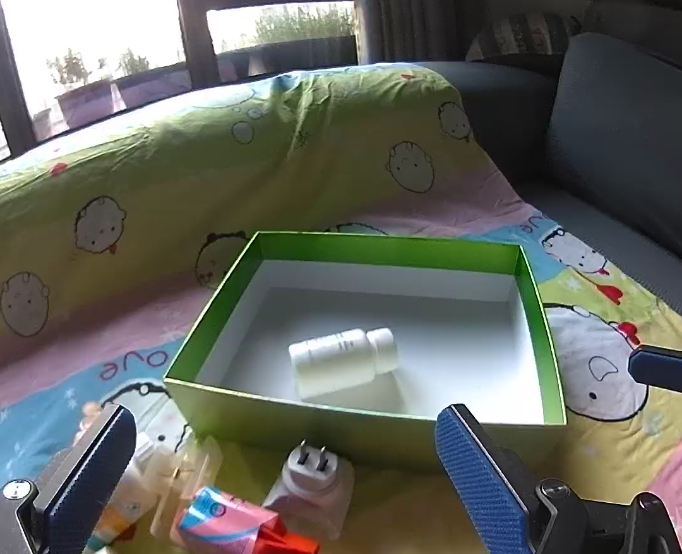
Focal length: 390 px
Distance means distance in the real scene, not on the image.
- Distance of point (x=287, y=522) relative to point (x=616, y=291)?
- 18.2 in.
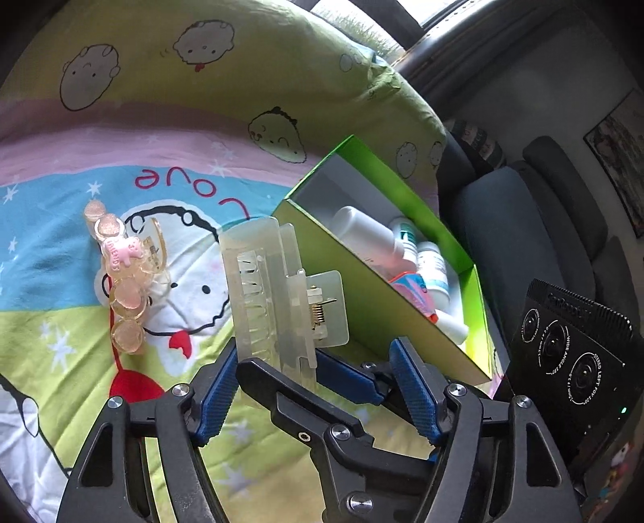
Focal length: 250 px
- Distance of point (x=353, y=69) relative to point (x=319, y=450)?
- 18.8 in.
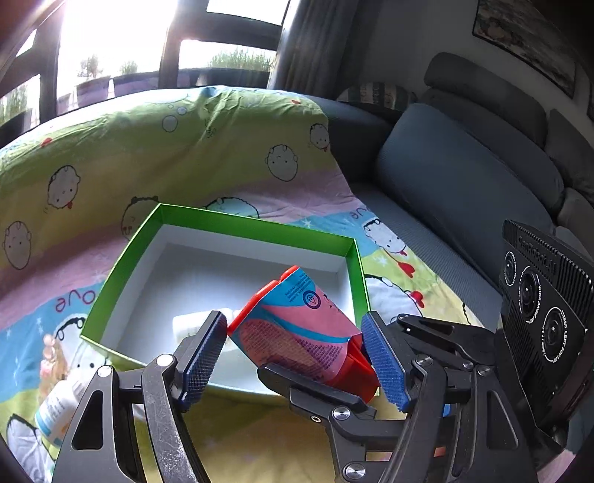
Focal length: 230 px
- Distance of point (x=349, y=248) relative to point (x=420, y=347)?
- 7.9 in.
